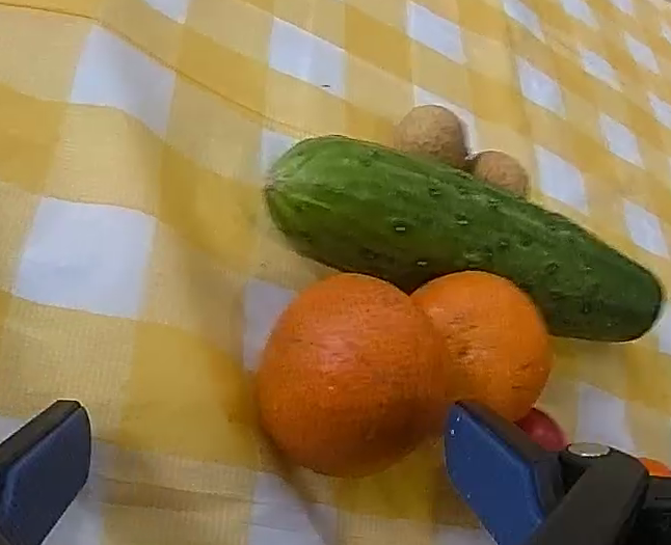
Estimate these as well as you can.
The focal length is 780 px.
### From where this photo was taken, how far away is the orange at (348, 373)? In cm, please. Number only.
15.9

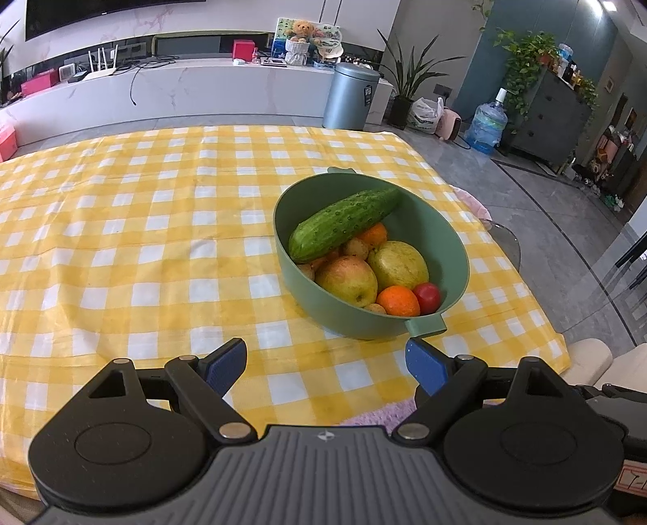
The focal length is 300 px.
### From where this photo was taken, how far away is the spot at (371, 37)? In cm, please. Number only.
155.6

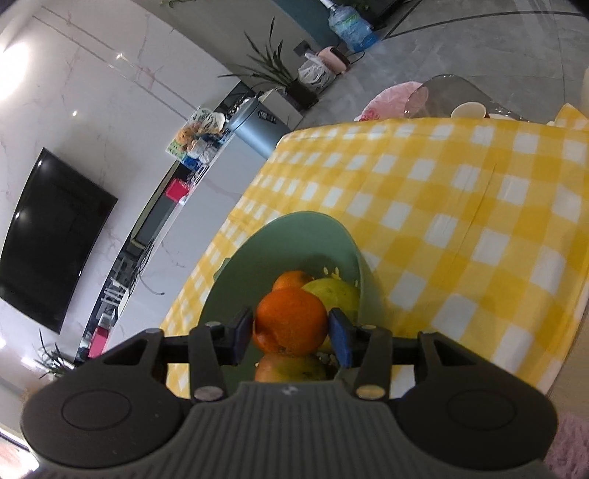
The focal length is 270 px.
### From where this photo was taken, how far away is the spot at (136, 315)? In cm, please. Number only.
159.9

